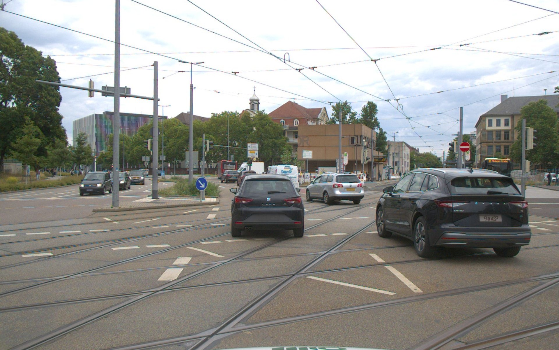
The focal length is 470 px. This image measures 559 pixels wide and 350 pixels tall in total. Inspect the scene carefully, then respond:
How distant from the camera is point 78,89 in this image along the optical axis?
25.1 m

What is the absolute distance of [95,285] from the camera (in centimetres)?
628

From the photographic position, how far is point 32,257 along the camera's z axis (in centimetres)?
837

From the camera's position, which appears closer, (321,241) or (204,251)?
(204,251)

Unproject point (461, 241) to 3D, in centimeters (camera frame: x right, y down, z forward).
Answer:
(292, 109, 772)

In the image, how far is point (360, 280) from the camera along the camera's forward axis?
261 inches

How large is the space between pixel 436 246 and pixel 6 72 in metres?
69.3

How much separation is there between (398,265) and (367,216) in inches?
327

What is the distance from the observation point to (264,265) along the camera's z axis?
770 cm

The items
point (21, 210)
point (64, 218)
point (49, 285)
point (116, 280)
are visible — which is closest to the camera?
point (49, 285)

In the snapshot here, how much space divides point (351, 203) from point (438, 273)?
52.2ft

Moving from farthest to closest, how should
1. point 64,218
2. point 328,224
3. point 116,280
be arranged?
point 64,218 → point 328,224 → point 116,280

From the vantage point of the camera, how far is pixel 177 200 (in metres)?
24.3

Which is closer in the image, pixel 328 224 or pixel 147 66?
pixel 328 224

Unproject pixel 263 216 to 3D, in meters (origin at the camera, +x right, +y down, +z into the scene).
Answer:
(-0.44, 0.92, 10.19)

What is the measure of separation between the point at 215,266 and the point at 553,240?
7927mm

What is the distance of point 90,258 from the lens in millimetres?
8262

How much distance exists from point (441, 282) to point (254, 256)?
11.1 feet

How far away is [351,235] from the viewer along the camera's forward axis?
1148 centimetres

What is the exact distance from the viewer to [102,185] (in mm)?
31190

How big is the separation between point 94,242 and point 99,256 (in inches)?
83.2

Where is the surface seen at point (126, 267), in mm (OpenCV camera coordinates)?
(-2505, 1449, 7472)

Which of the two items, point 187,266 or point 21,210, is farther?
point 21,210
